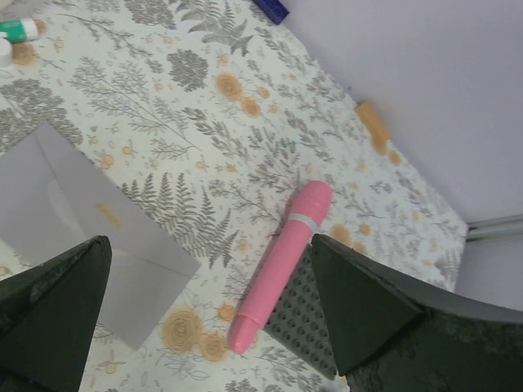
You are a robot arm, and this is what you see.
- Is the envelope near [46, 199] found on the right side of the jaws from the camera's view? Return JSON.
- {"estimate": false}
- sideways offset the pink pen near [308, 210] vs gripper
Report lengths in m. Return JSON. Count right as positive.
- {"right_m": 0.119}
- how far left or right do the fingers have to go to be in line with the green glue stick near [16, 30]
Report lengths in m. Return JSON. Count right as positive.
- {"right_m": -0.194}
